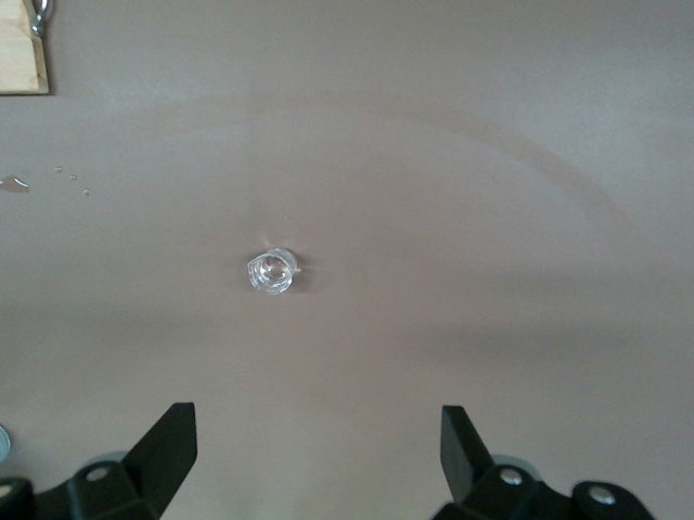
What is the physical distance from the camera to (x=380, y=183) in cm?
51.2

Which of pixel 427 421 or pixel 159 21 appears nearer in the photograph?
pixel 159 21

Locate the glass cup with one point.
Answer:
(271, 271)

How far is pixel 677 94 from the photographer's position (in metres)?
0.48

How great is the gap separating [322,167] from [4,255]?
42.9cm

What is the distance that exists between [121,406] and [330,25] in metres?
0.57

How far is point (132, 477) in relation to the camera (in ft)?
0.36

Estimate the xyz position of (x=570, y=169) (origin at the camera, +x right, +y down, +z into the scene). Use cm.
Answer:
(26.7, -11.2, 50.4)

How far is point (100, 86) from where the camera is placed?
0.49 meters

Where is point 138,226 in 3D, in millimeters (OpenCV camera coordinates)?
(-268, -44, 529)

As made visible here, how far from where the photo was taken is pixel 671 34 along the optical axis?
0.47m

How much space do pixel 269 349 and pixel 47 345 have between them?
0.30 meters

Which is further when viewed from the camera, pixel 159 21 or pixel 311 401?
pixel 311 401

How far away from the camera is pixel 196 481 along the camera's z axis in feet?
1.98

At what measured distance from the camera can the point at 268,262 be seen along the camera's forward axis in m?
0.54

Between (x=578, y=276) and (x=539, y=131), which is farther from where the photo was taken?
(x=578, y=276)

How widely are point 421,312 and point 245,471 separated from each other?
34.3 cm

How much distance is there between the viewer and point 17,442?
1.954 ft
